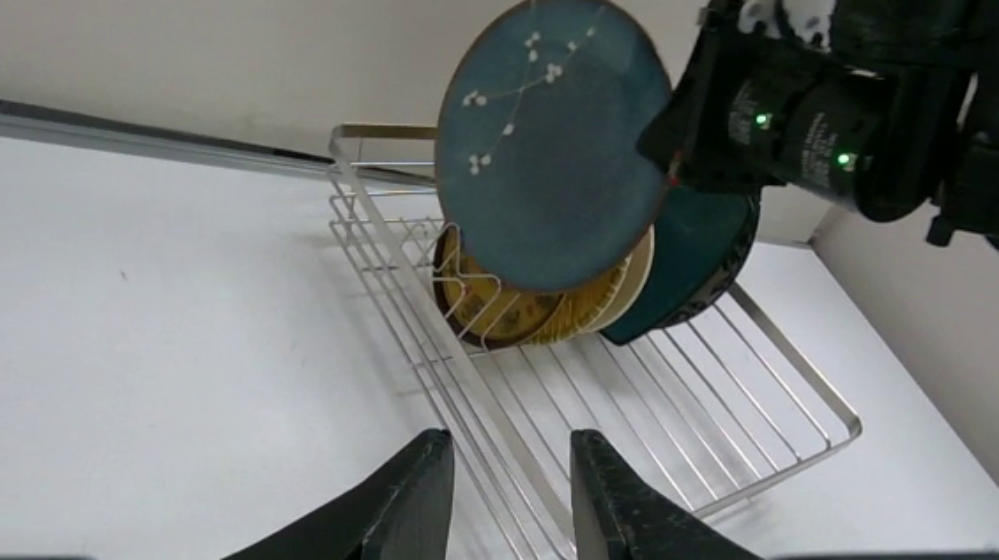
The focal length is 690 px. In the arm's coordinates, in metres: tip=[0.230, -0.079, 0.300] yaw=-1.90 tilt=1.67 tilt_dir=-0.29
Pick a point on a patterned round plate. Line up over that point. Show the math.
Patterned round plate: pixel (549, 188)
Spot straight below the gripper: below the picture
Offset right in the picture ~ 0.069 m
Offset up in the picture ~ 0.352 m
Picture right, in the arm's axes = (cos(yaw), sin(yaw)) = (cos(-1.90), sin(-1.90)) = (-0.323, -0.946)
Picture up, in the arm's axes = (-sin(yaw), cos(yaw)) = (0.946, -0.323)
Move = offset right * picture right + offset up * picture up = 0.069 * (-0.323, -0.946) + 0.352 * (0.946, -0.323) = (0.311, -0.179) m
Goal = tip + move = (0.230, -0.079) + (0.311, -0.179) = (0.541, -0.258) m
Distance to move = sqrt(0.311**2 + (-0.179)**2) = 0.359 m
Lined up before the move (within 0.02 m)? 0.359 >= 0.02, so no
